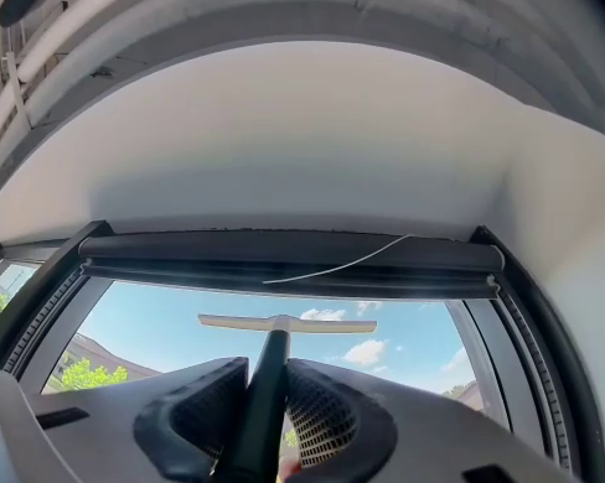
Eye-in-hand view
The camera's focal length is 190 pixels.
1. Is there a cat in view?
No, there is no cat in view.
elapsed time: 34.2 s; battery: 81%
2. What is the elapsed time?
The elapsed time is 34.2 s.
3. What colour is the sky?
The sky is blue with a few white clouds.
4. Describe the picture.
A gripper holds a dark-handled tool with a wide, pale T-shaped head up against a window, with blue sky, clouds and some greenery outside.
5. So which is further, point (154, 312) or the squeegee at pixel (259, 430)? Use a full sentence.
Checking point (154, 312) against the squeegee at pixel (259, 430), the farther from the camera turns out to be point (154, 312).
